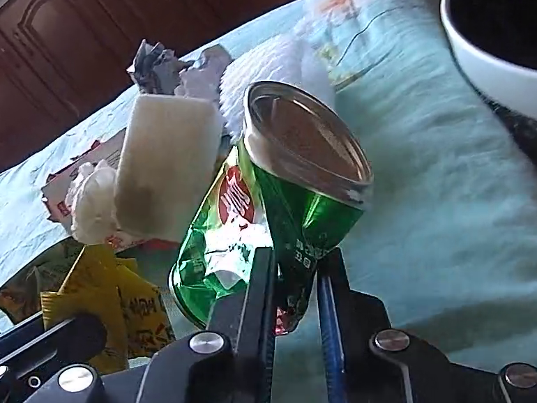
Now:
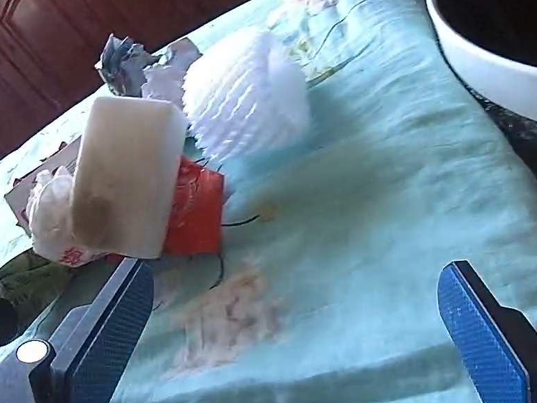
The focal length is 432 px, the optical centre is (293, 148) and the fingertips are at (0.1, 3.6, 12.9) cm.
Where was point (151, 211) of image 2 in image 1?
[192, 199]
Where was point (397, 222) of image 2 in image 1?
[416, 209]
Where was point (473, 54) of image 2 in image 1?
[482, 60]
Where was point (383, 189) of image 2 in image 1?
[403, 180]
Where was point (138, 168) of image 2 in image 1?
[181, 160]
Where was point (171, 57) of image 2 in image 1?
[205, 62]
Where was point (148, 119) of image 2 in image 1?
[191, 116]
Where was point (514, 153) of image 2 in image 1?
[519, 149]
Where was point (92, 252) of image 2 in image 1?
[133, 238]
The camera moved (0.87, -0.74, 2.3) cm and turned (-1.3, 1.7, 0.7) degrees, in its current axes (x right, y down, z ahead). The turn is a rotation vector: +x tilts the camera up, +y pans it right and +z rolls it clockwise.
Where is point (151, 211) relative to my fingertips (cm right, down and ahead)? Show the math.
Same point in image 1: (192, 199)
Lens distortion: too large to triangulate
Depth ≈ 20.7 cm
Right of the camera ≈ -7.1 cm
Down from the camera ≈ 3.2 cm
From the fingertips = (right, down, depth) − fingertips = (-7.1, 3.2, 20.7) − (0.1, 3.6, 12.9) = (-7.2, -0.4, 7.8) cm
Would closing now pinch that exact spot? no
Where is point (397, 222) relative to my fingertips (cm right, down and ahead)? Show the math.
Same point in image 1: (416, 209)
Lens distortion: small
Corrected for the turn = (416, 209) rotated by (1.3, -1.7, -0.7) degrees = (403, 197)
Shift in y = 197 − 222 = -25 px
Pixels from centre = 197 − 148 = 49 px
Depth = (focal length × move down − pixels from centre × move ahead) / shift = (432 × (-0.74) − 49 × 2.3) / (-25) = (-319.68 − 112.7) / (-25) = -432.38 / (-25) = 17.3 cm
Right of the camera ≈ 4.3 cm
Down from the camera ≈ 3.1 cm
From the fingertips = (right, down, depth) − fingertips = (4.3, 3.1, 17.3) − (0.1, 3.6, 12.9) = (4.2, -0.5, 4.4) cm
Would closing now pinch that exact spot? no
